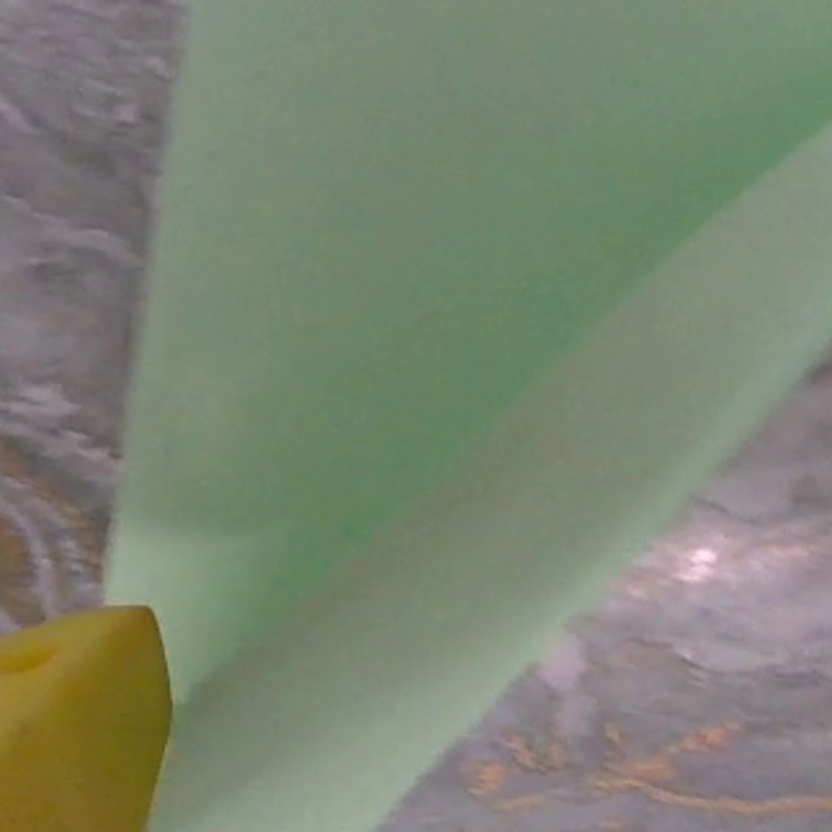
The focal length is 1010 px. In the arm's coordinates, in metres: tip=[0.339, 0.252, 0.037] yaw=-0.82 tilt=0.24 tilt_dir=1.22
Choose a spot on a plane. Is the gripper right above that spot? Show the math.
Plane: pixel (441, 297)
Where the gripper would land: (526, 547)
Gap right in the image ≈ -0.009 m
Gap up in the image ≈ 0.029 m
Image right, in the arm's axes = (cos(yaw), sin(yaw)) = (cos(-0.82), sin(-0.82)) = (0.682, -0.731)
Image up, in the arm's axes = (-sin(yaw), cos(yaw)) = (0.731, 0.682)
Move = gap right · image right + gap up · image up = -0.009 · (0.682, -0.731) + 0.029 · (0.731, 0.682) = (0.015, 0.026) m
New position = tip + move = (0.339, 0.252) + (0.015, 0.026) = (0.354, 0.278) m
Length of the move = √(0.015² + 0.026²) = 0.030 m
Lined up (within 0.02 m)? 0.030 ≥ 0.02, so no
